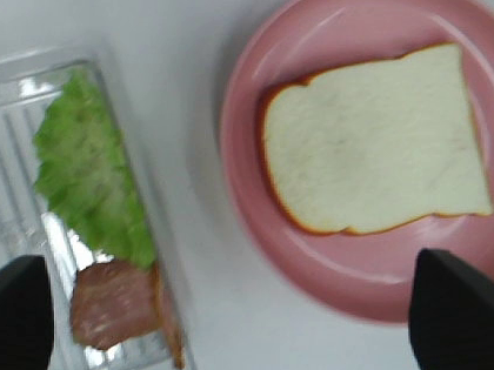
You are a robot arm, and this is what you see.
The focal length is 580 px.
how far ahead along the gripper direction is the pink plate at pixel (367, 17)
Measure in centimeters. Approximately 26.3 centimeters.
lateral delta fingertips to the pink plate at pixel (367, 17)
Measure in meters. It's 0.089 meters to the right.
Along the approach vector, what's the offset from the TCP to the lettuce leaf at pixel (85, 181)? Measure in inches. Approx. 8.0 inches.
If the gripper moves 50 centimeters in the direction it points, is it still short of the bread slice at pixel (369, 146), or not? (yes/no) no
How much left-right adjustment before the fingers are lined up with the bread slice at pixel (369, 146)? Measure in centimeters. Maybe 8.5 centimeters to the right.
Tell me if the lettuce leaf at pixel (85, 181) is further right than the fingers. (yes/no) no
